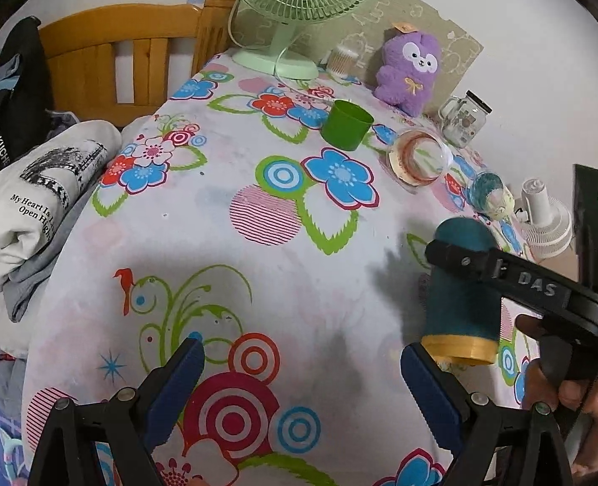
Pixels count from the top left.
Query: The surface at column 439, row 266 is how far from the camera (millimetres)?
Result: 158 millimetres
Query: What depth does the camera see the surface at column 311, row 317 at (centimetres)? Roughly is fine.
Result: 16 centimetres
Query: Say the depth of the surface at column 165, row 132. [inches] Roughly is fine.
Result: 9 inches
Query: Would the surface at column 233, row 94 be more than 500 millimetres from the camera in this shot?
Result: no
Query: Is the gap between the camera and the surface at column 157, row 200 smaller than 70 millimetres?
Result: no
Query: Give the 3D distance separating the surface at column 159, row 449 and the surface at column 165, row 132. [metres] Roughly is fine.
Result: 0.27 metres
